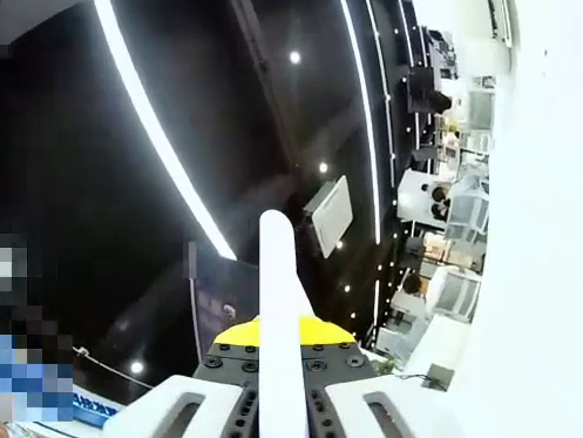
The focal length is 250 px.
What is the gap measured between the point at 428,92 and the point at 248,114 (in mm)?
1973

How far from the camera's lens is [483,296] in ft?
1.257

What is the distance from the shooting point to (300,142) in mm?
3063

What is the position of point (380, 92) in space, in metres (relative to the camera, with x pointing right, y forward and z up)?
(1.823, 4.284, 2.525)

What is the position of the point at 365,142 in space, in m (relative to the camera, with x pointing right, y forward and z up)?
(1.364, 4.243, 1.384)

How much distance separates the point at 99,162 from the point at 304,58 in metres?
2.651

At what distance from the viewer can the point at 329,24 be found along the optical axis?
2.805 metres

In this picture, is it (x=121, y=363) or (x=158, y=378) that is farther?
(x=158, y=378)

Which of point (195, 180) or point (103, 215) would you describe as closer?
point (103, 215)

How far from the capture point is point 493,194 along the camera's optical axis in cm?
54.9

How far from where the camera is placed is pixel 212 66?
1932 mm

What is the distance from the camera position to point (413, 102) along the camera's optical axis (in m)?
2.437

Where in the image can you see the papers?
(279, 310)

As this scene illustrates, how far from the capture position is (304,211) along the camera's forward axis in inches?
130.18

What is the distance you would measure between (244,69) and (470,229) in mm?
3107

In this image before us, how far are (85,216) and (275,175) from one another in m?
2.096

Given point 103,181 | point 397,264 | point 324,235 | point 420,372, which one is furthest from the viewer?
point 397,264

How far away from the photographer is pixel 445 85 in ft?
6.661
